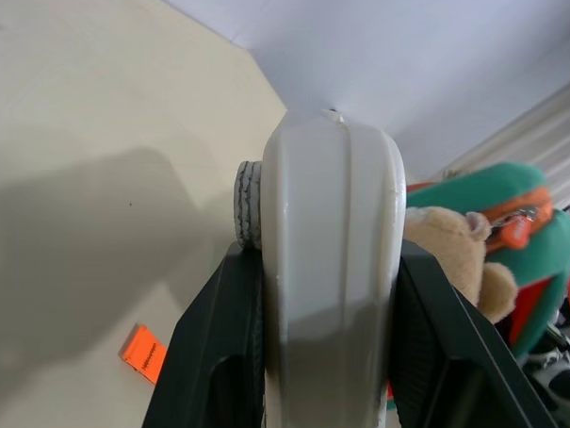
(1) From where this photo was taken, how far away is pixel (263,262)? Answer in a sentence.
Solution: That's 2.9in.
(2) Based on this photo, what's the distance between pixel (122,373) and pixel (94,189)? Answer in a sentence.
Solution: I'd say 4.3in.
(3) How far would I have to move to get from pixel (357,140) to pixel (320,406) in a straight line? Tell me briefly.
Solution: Around 2.2in, point to point.
(4) Pixel (200,317) closer than 1.1in to the lens? Reply YES or NO.
Solution: NO
(5) So how far away from us is pixel (320,406) in this picture? Answer in a sentence.
Solution: Its depth is about 3.1in.
(6) Could you work out the distance between pixel (200,317) and pixel (349,427)? Answer in a sentence.
Solution: The distance is about 1.7in.
